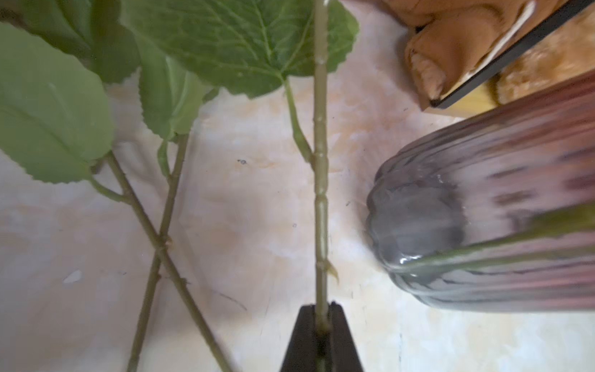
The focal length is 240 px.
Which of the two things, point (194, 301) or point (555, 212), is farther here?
point (194, 301)

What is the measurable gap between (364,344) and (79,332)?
150mm

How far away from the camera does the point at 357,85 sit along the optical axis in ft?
0.654

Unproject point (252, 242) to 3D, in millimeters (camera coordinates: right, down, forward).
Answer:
(-27, 33, 153)

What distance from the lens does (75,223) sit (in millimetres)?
139

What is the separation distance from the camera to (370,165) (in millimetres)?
183

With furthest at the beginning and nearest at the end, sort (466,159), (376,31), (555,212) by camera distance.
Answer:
(376,31) → (466,159) → (555,212)

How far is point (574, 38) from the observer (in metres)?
0.153

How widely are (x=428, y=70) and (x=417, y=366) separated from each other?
195 millimetres

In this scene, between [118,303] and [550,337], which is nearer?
[118,303]

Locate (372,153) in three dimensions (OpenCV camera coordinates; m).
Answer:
(0.060, -0.024, 0.186)

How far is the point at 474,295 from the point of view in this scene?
0.111 meters

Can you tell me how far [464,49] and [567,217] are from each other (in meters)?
0.150

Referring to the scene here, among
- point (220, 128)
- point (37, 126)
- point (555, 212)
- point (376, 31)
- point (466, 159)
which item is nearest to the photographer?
point (555, 212)

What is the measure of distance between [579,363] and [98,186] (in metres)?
0.364

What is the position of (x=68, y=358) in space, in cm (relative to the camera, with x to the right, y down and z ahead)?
(-10.6, 7.5, 12.5)

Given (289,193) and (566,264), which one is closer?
(566,264)

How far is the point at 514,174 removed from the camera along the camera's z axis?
7.8cm

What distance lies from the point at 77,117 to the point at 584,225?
19.7cm

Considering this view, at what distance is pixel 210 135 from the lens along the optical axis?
0.164m

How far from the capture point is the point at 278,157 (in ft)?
0.557

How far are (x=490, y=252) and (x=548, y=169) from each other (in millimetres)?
36

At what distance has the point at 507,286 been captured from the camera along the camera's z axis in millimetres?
94
